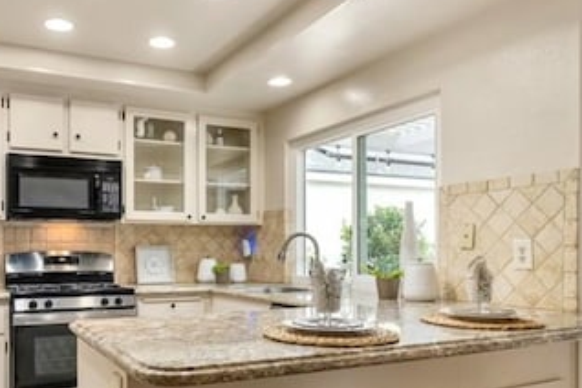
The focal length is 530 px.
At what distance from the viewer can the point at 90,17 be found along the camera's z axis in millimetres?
2767

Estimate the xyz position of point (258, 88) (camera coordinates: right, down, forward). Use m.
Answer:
(-0.24, -0.69, 3.70)

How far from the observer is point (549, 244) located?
2.32 m

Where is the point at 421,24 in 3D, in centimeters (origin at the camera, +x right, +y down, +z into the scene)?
(60, -79, 281)

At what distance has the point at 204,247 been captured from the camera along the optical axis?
14.2 ft

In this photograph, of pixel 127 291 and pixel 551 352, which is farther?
pixel 127 291

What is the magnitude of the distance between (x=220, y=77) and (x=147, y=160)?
87 cm

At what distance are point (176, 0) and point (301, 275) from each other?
2107 mm

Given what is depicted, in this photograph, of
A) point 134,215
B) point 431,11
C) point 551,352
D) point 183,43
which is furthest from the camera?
point 134,215

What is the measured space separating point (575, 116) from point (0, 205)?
3112 mm

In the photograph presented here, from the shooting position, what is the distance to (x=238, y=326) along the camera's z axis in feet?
5.64

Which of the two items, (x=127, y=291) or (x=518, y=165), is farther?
(x=127, y=291)

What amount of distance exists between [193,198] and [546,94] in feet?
7.97

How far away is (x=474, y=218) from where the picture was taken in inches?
103

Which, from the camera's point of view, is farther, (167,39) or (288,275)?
(288,275)

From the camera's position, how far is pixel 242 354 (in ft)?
4.14

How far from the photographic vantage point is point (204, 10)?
2.77 metres

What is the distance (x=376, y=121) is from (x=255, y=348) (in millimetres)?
2265

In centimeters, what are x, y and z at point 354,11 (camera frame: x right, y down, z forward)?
(26, -81, 262)

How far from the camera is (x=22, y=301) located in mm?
2949

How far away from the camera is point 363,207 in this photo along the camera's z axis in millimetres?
3565

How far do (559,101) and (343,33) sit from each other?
1.04 metres

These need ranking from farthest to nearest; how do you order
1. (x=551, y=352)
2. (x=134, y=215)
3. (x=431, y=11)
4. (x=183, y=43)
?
(x=134, y=215) > (x=183, y=43) > (x=431, y=11) > (x=551, y=352)
